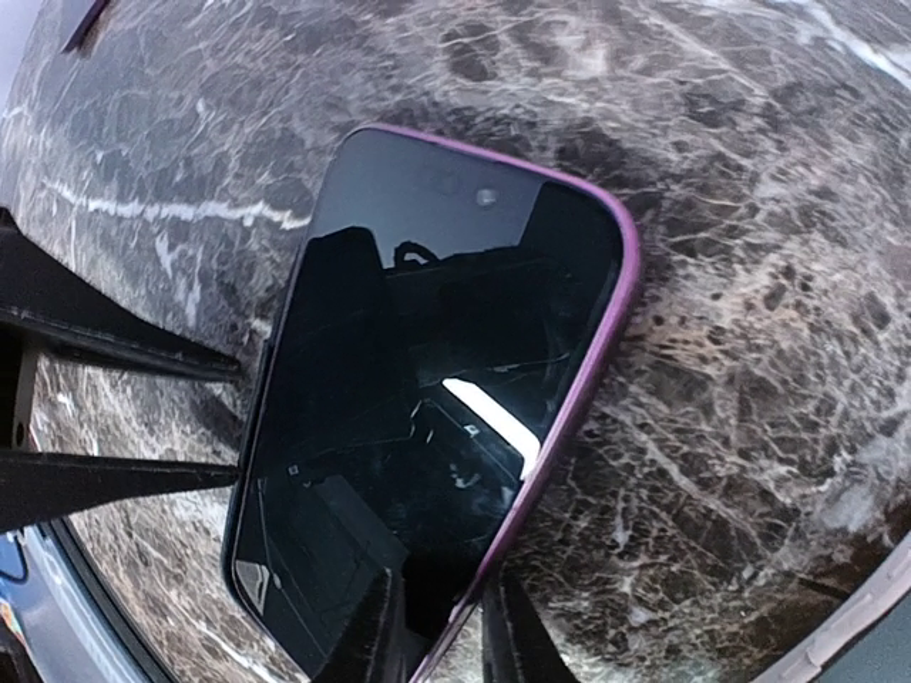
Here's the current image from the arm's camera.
gap between jaw tips and the phone at pixel <453, 313>?
A. 5.7 cm
B. 3.2 cm
-> A. 5.7 cm
